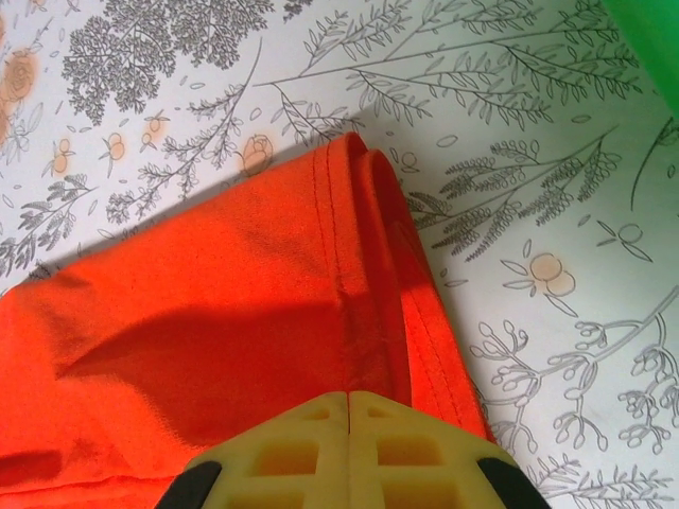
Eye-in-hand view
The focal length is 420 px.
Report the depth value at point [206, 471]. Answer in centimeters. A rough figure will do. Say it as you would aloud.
six centimetres

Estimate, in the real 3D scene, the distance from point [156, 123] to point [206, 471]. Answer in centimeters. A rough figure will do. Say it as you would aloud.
twenty centimetres

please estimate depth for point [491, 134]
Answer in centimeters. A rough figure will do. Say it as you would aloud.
sixteen centimetres

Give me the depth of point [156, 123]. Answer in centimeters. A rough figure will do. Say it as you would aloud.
twenty-two centimetres

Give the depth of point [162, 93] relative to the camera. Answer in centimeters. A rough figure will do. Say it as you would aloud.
twenty-two centimetres

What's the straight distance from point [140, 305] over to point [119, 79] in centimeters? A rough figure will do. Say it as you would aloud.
thirteen centimetres

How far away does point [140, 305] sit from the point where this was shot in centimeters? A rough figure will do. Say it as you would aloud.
twenty centimetres

